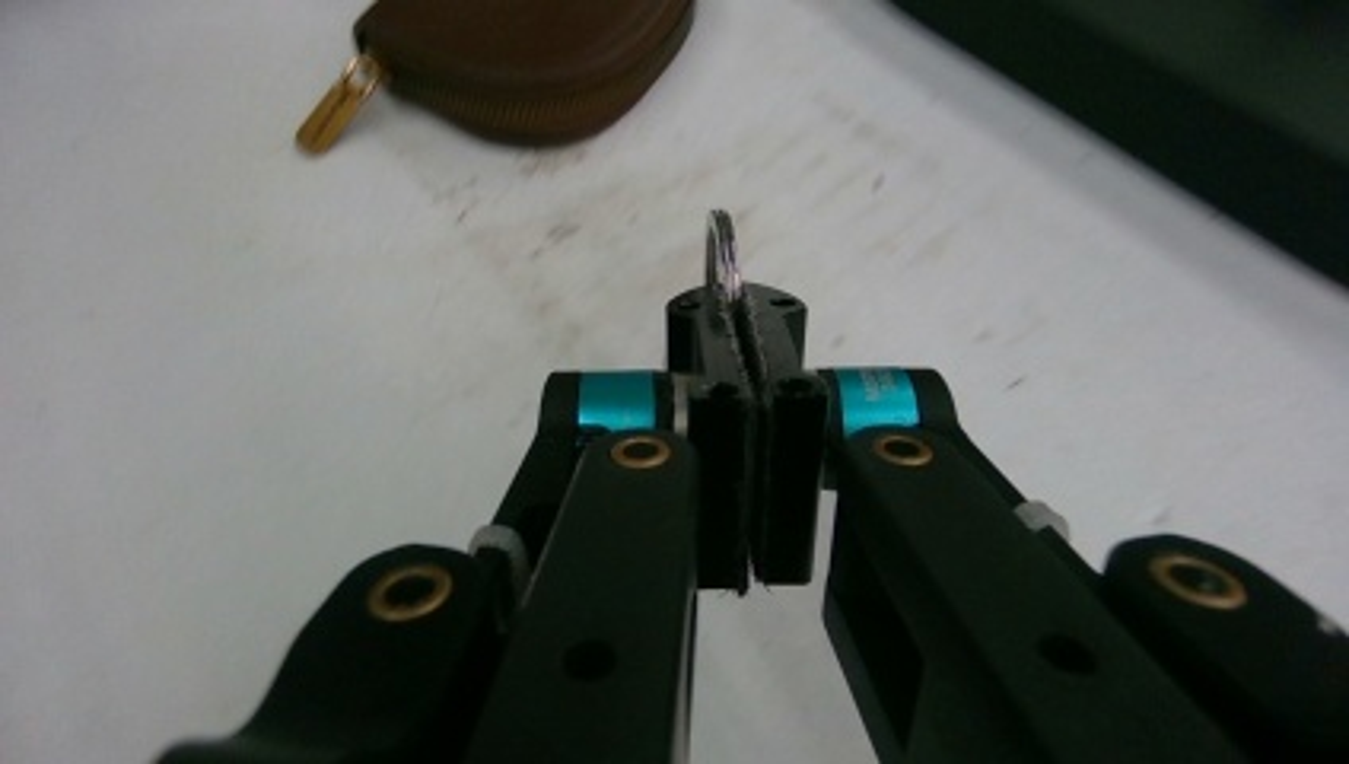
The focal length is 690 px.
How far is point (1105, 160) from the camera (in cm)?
20.9
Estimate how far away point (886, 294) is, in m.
0.185
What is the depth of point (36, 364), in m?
0.177
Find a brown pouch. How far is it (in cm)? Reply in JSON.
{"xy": [532, 71], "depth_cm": 19.5}
